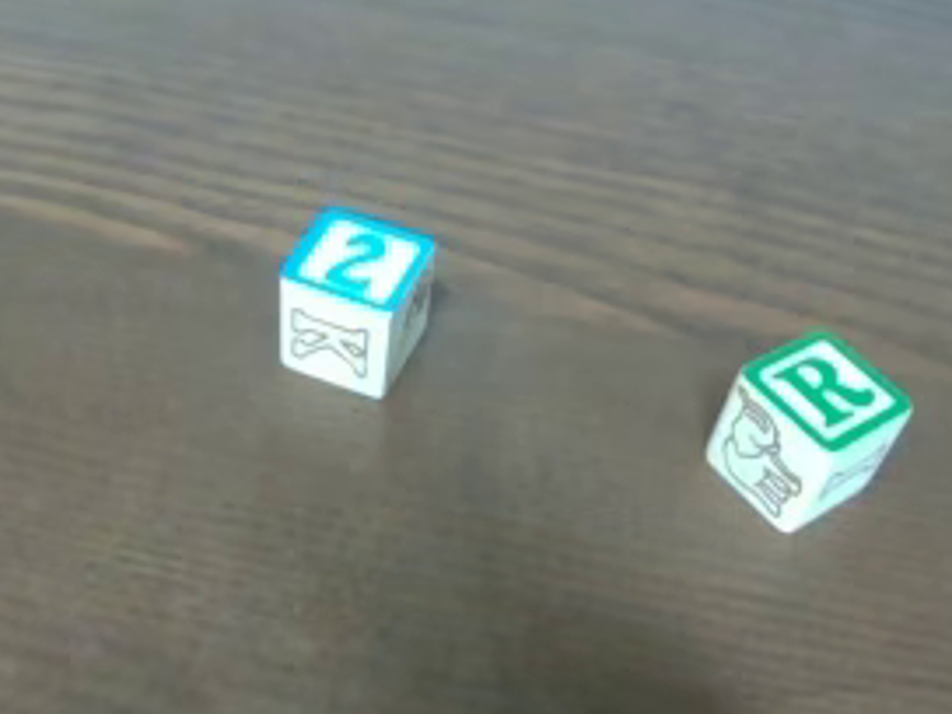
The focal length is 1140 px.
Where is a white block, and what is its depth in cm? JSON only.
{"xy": [362, 267], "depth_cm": 26.5}
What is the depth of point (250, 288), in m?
0.305
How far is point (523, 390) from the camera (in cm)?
29.0
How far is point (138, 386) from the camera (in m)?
0.280
